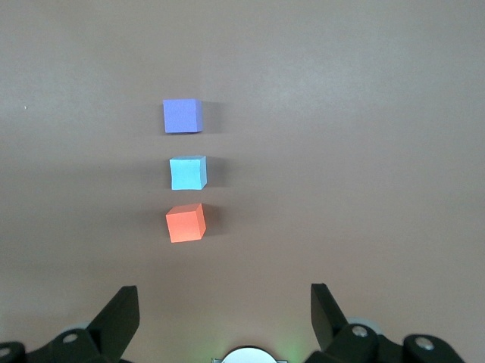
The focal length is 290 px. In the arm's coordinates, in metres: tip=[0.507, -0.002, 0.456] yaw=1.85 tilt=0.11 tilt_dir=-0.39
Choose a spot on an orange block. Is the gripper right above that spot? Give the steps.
Orange block: pixel (186, 221)
Spot straight below the gripper: (251, 167)
Error right in the picture ≈ -0.128 m
Error up in the picture ≈ -0.098 m
Picture right, in the arm's axes = (cos(yaw), sin(yaw)) = (cos(1.85), sin(1.85)) = (-0.276, 0.961)
Picture up, in the arm's axes = (-sin(yaw), cos(yaw)) = (-0.961, -0.276)
Move = error right × picture right + error up × picture up = -0.128 × (-0.276, 0.961) + (-0.098) × (-0.961, -0.276) = (0.130, -0.096) m
Target = tip + move = (0.507, -0.002) + (0.130, -0.096) = (0.637, -0.098) m
Length of the move = √(0.130² + (-0.096)²) = 0.162 m
Lined up (within 0.02 m)? 0.162 ≥ 0.02, so no
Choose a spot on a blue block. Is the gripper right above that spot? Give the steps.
Blue block: pixel (183, 113)
Spot straight below the gripper: (251, 167)
Error right in the picture ≈ -0.120 m
Error up in the picture ≈ 0.109 m
Picture right, in the arm's axes = (cos(yaw), sin(yaw)) = (cos(1.85), sin(1.85)) = (-0.276, 0.961)
Picture up, in the arm's axes = (-sin(yaw), cos(yaw)) = (-0.961, -0.276)
Move = error right × picture right + error up × picture up = -0.120 × (-0.276, 0.961) + 0.109 × (-0.961, -0.276) = (-0.072, -0.145) m
Target = tip + move = (0.507, -0.002) + (-0.072, -0.145) = (0.435, -0.147) m
Length of the move = √((-0.072)² + (-0.145)²) = 0.162 m
Lined up (within 0.02 m)? 0.162 ≥ 0.02, so no
